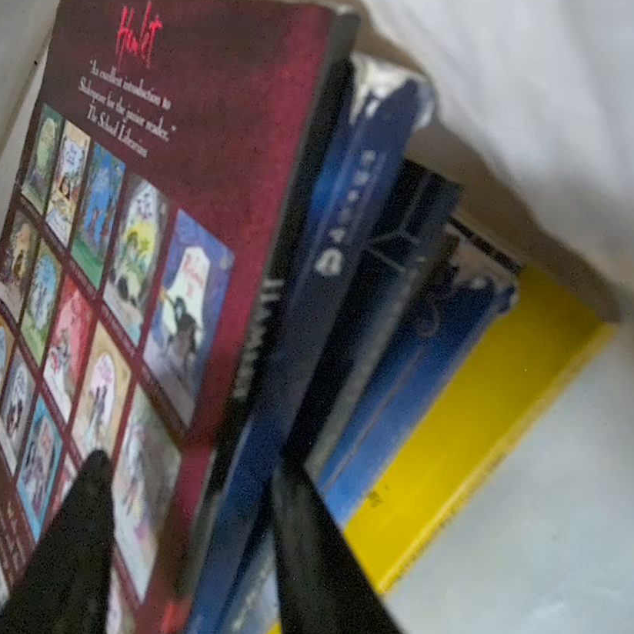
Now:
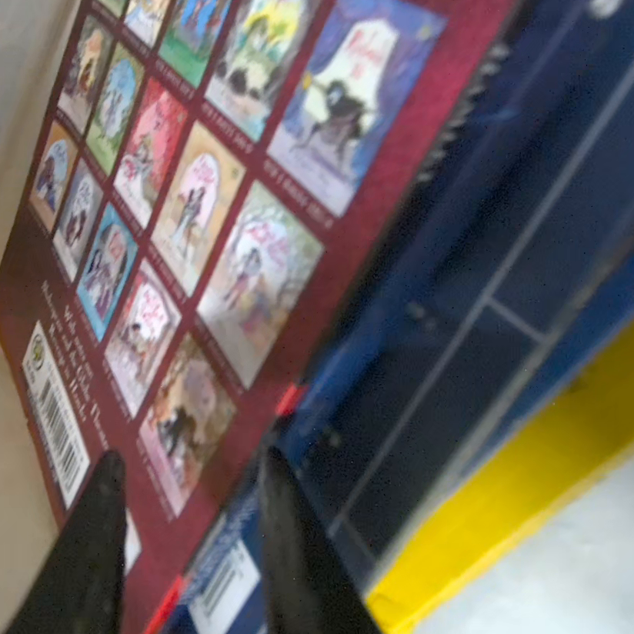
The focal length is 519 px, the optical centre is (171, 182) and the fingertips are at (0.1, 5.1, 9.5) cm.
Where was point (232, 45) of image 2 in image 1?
[118, 254]
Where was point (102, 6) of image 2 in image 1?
[29, 203]
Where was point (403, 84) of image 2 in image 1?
[215, 307]
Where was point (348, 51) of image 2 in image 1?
[183, 271]
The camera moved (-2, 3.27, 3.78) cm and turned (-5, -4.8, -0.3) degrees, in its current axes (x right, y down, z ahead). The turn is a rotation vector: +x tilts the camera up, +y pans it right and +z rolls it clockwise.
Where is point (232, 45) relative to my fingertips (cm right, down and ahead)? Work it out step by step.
Same point in image 1: (118, 254)
Lens distortion: small, but non-square pixels can throw off triangulation
Depth ~ 11.1 cm
Right of the camera = (x - centre x) * depth / focal length = (232 - 171) * 11.1 / 519 = 1.3 cm
Down from the camera = (y - centre y) * depth / focal length = (45 - 182) * 11.1 / 519 = -2.9 cm
Offset = (right, down, depth) - fingertips = (1.3, -2.9, 11.1) - (0.1, 5.1, 9.5) = (1.2, -8.0, 1.6) cm
Between the fingers? no
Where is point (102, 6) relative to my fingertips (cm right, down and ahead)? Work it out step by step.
Same point in image 1: (29, 203)
Lens distortion: small, but non-square pixels can throw off triangulation
Depth ~ 16.3 cm
Right of the camera ~ -2.2 cm
Down from the camera ~ -5.2 cm
Offset = (right, down, depth) - fingertips = (-2.2, -5.2, 16.3) - (0.1, 5.1, 9.5) = (-2.3, -10.3, 6.8) cm
Between the fingers? no
